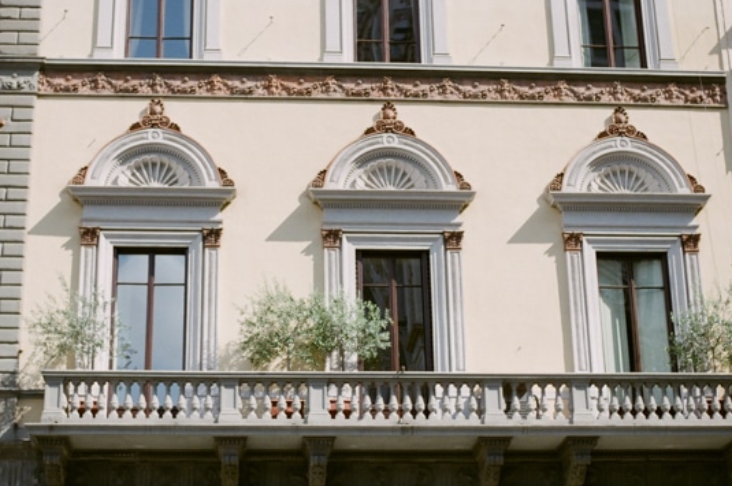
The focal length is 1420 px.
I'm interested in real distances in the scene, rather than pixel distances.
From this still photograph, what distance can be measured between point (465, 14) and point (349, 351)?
627 cm

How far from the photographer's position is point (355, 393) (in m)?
20.0

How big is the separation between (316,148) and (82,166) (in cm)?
363

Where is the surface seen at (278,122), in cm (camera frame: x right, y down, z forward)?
(-138, -190, 2243)

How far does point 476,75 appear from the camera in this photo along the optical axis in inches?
904

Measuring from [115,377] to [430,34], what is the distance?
774cm

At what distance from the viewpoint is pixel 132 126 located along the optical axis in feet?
72.7

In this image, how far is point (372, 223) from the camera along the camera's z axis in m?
21.8

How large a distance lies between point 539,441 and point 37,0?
34.8 feet

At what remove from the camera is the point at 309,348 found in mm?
20631

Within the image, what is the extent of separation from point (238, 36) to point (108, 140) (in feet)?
9.03

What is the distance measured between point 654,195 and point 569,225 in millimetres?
1439

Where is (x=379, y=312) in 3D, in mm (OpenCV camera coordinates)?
(204, 1041, 21297)

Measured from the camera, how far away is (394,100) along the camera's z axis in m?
22.7

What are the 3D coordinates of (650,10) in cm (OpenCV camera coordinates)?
(475, -388, 2380)

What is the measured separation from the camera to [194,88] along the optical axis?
22.5 metres

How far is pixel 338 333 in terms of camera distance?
20.6m

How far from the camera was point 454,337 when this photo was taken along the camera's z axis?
2135 cm
